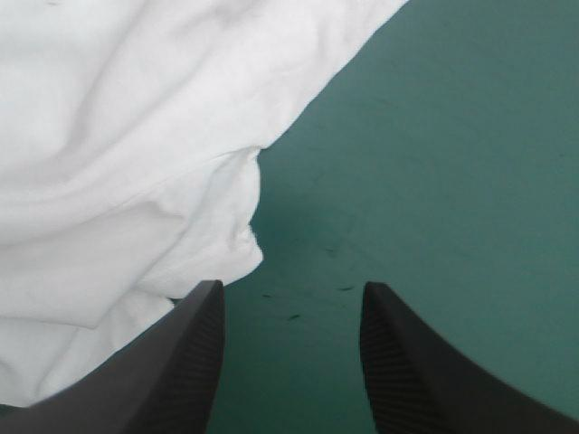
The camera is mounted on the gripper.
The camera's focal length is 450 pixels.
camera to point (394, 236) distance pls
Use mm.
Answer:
~245 millimetres
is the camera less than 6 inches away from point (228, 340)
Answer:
no
